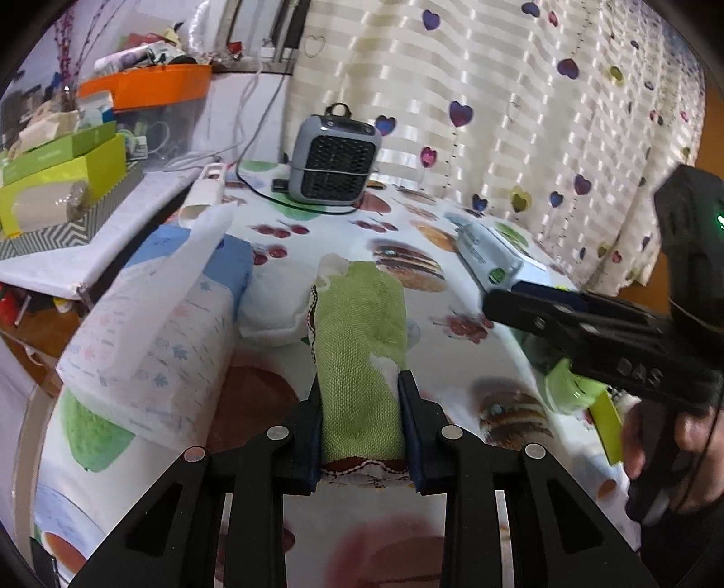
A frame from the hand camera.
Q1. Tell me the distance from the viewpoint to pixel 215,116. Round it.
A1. Around 46 centimeters.

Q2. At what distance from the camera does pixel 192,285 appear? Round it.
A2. Around 13 centimeters.

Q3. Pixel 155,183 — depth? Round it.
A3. Around 35 centimeters.

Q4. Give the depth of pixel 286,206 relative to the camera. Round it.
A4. Around 36 centimeters.

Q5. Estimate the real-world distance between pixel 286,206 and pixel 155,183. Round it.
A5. Around 26 centimeters.

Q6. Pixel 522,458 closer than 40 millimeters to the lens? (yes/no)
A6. No.

